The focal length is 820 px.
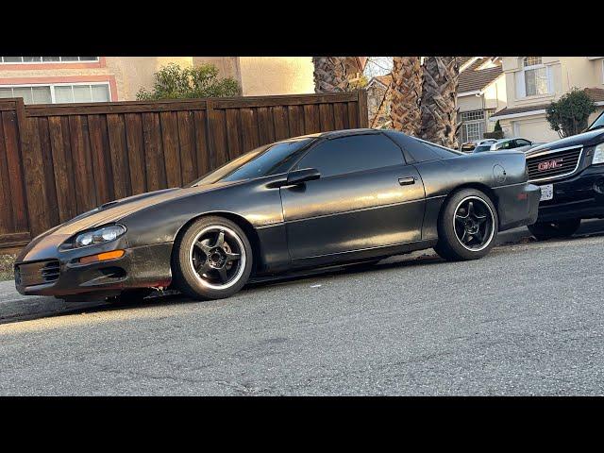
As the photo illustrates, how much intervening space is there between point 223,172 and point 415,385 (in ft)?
14.4

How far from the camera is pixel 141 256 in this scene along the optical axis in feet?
21.7

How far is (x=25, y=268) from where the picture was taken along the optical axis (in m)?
6.75

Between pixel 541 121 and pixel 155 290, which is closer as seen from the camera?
pixel 155 290

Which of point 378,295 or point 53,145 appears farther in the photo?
point 53,145

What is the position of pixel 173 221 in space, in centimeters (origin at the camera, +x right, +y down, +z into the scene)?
(-105, -4, 670)

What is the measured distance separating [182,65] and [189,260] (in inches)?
780

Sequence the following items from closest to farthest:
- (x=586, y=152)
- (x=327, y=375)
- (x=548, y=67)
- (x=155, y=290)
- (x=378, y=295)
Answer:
(x=327, y=375) → (x=378, y=295) → (x=155, y=290) → (x=586, y=152) → (x=548, y=67)

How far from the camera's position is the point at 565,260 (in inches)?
296

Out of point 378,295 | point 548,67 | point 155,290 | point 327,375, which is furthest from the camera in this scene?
point 548,67

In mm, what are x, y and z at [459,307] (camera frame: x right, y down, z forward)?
(1105, 567, 5785)

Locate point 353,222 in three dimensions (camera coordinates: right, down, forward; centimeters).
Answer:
(47, -4, 745)

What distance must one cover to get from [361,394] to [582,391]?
1.00 m

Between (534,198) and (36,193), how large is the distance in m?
6.10

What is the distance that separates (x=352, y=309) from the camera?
6.04 m

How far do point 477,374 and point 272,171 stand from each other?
376 cm

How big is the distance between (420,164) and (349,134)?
743 mm

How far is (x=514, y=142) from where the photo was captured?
35.0 metres

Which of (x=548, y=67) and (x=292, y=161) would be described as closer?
(x=292, y=161)

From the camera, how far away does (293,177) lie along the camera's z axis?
287 inches

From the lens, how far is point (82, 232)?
6.69 metres

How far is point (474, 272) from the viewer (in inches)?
289

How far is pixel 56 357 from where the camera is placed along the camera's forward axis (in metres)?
5.07
